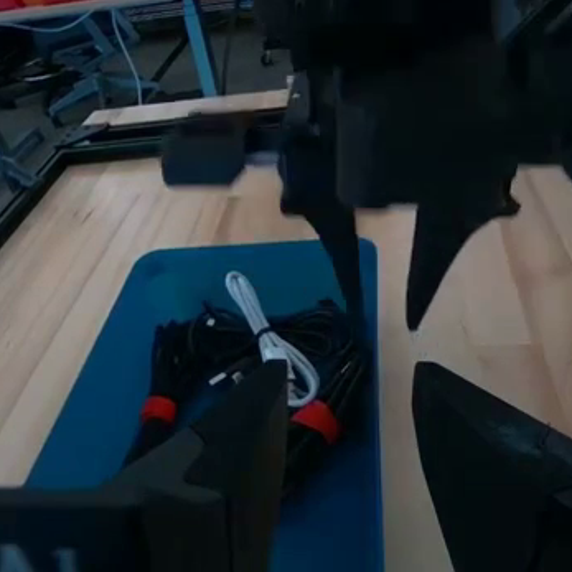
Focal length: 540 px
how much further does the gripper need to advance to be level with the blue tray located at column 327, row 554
Something like 5.3 in.

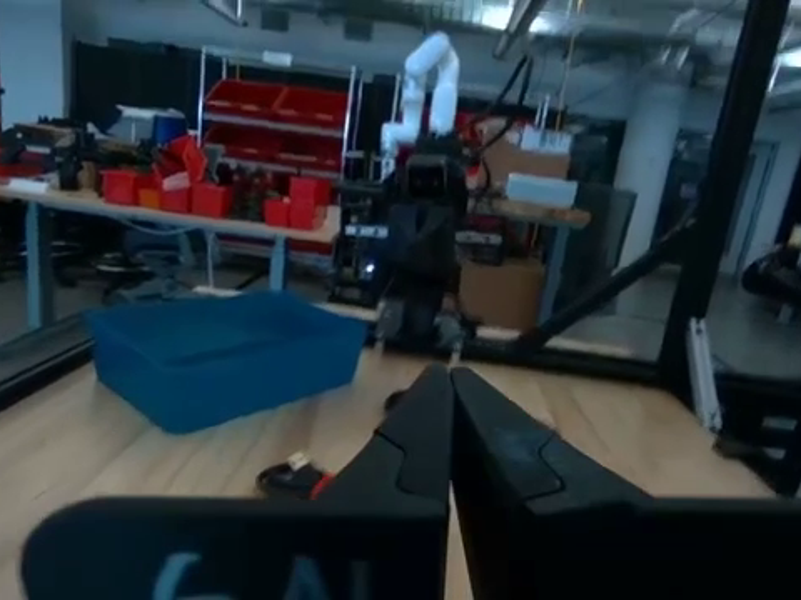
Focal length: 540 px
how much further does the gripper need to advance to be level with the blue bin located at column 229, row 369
Something like 13.8 in.

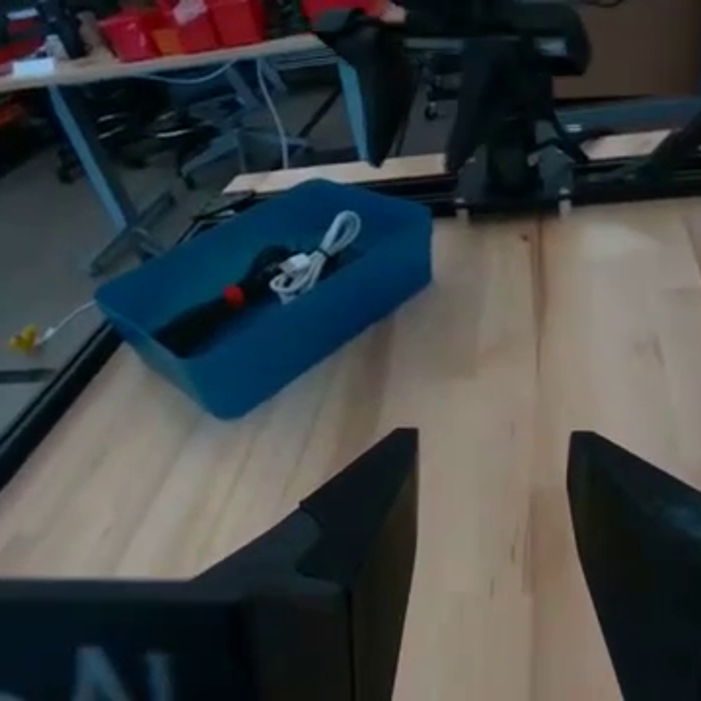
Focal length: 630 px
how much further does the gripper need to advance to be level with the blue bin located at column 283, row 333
Something like 14.2 in.

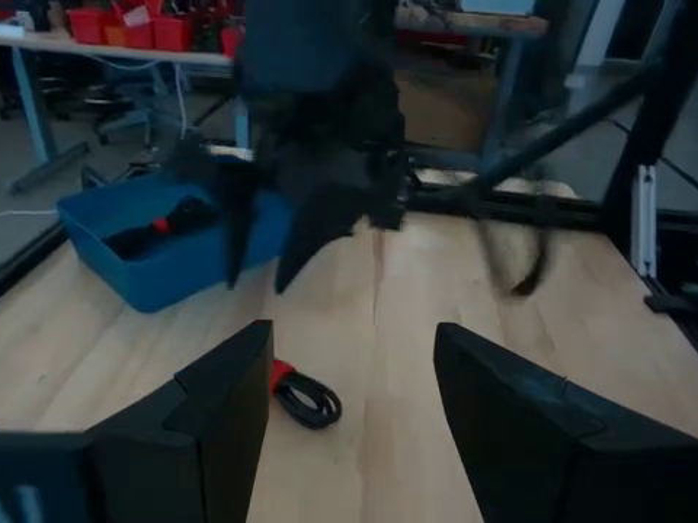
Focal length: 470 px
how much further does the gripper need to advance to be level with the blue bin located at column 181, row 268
Something like 14.0 in.

